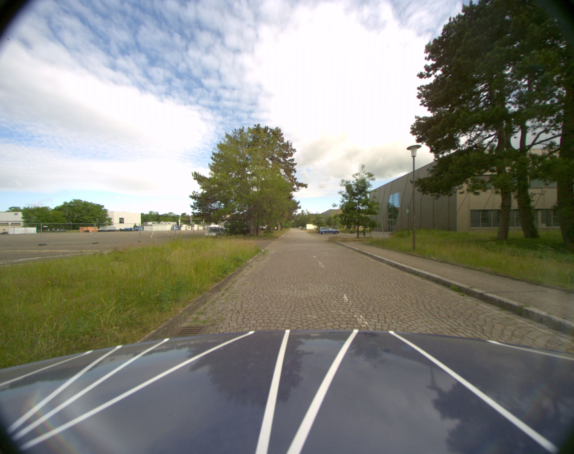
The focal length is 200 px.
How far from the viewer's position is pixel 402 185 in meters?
35.5

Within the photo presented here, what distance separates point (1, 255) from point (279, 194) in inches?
864

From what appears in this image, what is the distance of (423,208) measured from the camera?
29.9m

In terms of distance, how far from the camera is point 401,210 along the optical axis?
35.8m

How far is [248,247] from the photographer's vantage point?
36.7 feet

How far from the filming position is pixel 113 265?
6.61 meters

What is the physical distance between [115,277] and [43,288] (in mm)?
1250

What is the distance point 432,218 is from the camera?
27850 mm

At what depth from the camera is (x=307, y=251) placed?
13.1m

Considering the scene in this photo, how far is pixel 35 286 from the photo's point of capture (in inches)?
177

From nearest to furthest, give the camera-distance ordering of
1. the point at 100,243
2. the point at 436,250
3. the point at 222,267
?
the point at 222,267
the point at 436,250
the point at 100,243

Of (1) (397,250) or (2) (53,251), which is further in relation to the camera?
(2) (53,251)

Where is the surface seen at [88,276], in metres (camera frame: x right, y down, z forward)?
(-5.34, 1.26, 5.38)

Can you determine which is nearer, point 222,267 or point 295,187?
point 222,267

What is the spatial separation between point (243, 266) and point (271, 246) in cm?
937

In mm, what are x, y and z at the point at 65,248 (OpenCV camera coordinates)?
(-18018, 1555, 16344)

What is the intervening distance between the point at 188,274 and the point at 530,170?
14.6 m

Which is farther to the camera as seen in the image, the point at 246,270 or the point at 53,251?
the point at 53,251

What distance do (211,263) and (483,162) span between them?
13.2 metres

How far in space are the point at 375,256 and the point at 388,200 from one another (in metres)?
34.8

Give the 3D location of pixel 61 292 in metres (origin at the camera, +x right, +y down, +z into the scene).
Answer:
(-4.72, 1.32, 4.21)

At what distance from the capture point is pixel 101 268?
6394 mm

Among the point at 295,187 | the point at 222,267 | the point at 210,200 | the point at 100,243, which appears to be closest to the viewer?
the point at 222,267
